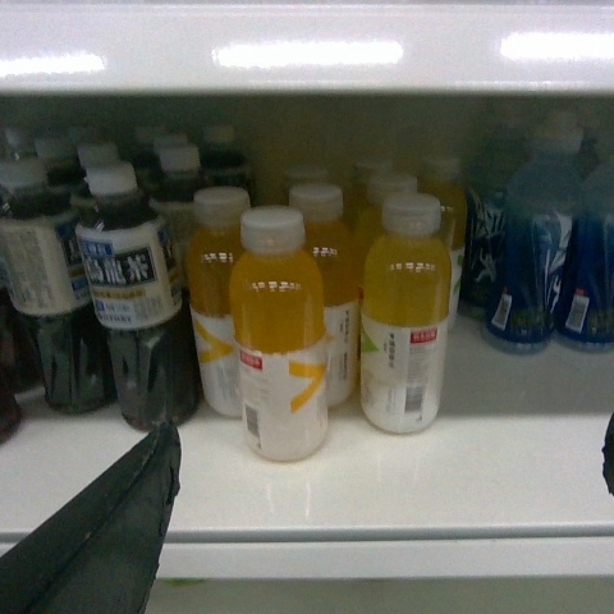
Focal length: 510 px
sideways move needed to align with the yellow drink bottles at (x=283, y=333)?
1. 5.0 centimeters to the right 2. 5.0 centimeters to the left
2
How far away along the pointing direction is the yellow drink bottles at (x=283, y=333) from the gripper fingertips?
1. 20.3 centimeters 2. 38.4 centimeters 3. 137.8 centimeters 4. 72.7 centimeters
1
